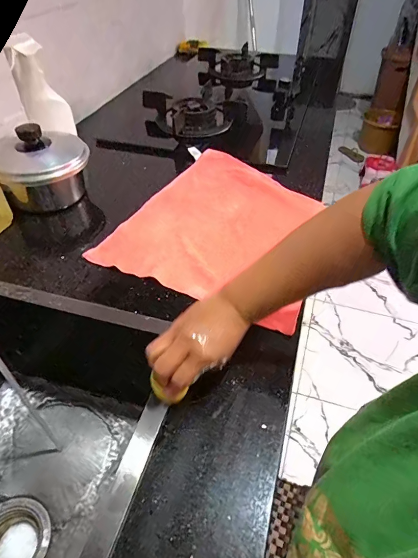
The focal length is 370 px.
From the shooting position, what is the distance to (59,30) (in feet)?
3.405

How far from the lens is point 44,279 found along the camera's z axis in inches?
21.32

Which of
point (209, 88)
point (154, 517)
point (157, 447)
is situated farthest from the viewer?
point (209, 88)

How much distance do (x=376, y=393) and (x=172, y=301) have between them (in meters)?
1.165

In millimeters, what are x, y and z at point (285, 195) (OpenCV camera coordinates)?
(142, -154, 677)

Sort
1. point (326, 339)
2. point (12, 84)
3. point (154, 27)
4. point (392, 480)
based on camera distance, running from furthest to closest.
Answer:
point (326, 339) → point (154, 27) → point (12, 84) → point (392, 480)

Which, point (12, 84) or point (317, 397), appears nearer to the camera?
point (12, 84)

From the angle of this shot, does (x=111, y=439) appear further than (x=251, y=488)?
Yes

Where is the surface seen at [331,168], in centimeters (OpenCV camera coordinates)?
(85.2, -77.1, 254.7)

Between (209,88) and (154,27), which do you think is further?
(154,27)

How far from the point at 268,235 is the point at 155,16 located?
1186 mm

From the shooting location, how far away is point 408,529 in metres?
0.208

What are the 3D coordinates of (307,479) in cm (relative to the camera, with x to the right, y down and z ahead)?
(31.7, 64.2, 115.9)

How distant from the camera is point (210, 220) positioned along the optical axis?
639 mm

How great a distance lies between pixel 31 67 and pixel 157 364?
656 millimetres

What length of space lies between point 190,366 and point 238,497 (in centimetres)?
12.7

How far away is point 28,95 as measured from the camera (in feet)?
2.354

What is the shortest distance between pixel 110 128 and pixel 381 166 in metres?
1.717

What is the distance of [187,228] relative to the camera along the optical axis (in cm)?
62.2

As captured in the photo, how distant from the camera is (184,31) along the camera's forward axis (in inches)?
58.71

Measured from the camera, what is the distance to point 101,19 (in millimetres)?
1255

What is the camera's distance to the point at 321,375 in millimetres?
1398

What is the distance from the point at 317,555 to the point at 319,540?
0.40 inches
